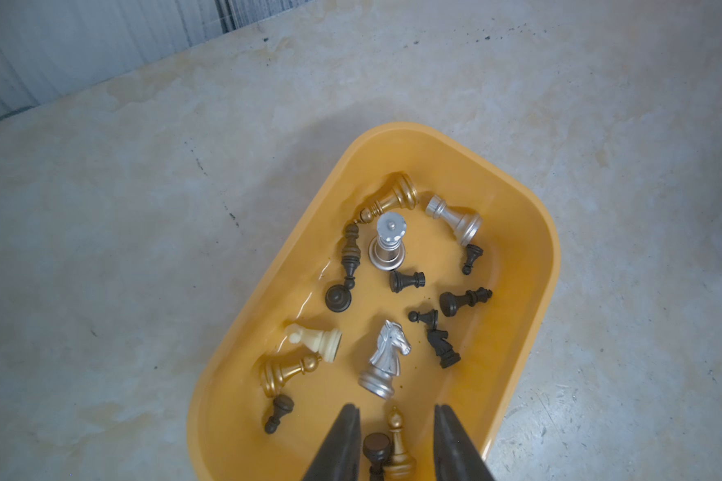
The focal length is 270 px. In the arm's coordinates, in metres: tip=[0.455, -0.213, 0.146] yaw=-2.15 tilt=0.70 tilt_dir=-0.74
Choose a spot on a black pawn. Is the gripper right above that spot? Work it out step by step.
Black pawn: pixel (376, 449)
Where the gripper would land: (366, 362)
Error right in the picture ~ 0.007 m
Error up in the picture ~ -0.055 m
Picture right, in the arm's axes = (cos(yaw), sin(yaw)) = (cos(-2.15), sin(-2.15)) = (-0.547, -0.837)
Picture up, in the arm's axes = (-sin(yaw), cos(yaw)) = (0.837, -0.547)
Move = error right * picture right + error up * picture up = 0.007 * (-0.547, -0.837) + (-0.055) * (0.837, -0.547) = (-0.050, 0.024) m
New position = tip + move = (0.455, -0.213) + (-0.050, 0.024) = (0.405, -0.189) m
Distance to move = sqrt((-0.050)**2 + 0.024**2) = 0.055 m
Lined up (within 0.02 m)? 0.055 >= 0.02, so no
